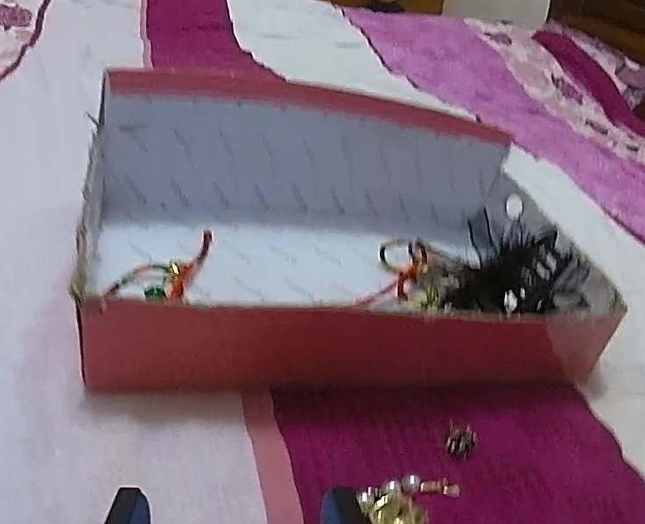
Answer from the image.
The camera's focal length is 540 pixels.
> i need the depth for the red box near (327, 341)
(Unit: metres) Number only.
0.199
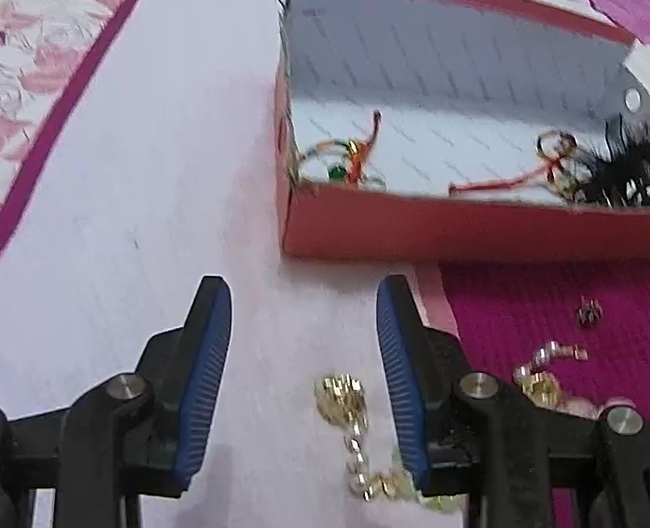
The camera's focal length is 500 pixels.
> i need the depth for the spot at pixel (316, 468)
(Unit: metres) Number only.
0.158
